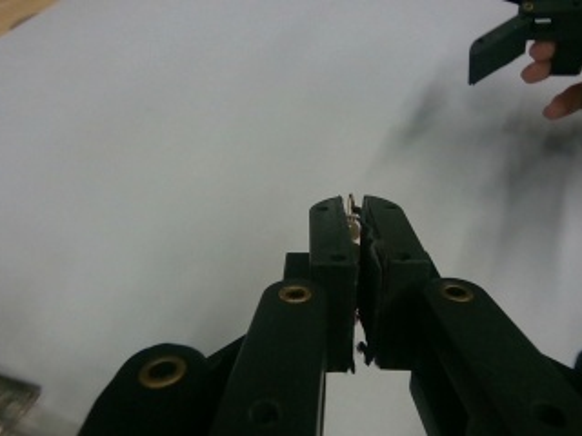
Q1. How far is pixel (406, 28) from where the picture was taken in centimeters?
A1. About 36.5 cm

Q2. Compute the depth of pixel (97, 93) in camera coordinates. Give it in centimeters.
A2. About 30.1 cm

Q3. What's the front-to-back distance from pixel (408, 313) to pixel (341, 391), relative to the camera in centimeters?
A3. About 11.7 cm

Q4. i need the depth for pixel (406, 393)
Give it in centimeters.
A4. About 19.5 cm

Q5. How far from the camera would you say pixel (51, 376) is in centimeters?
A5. About 19.6 cm

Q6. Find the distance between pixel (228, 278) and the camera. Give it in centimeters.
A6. About 22.5 cm

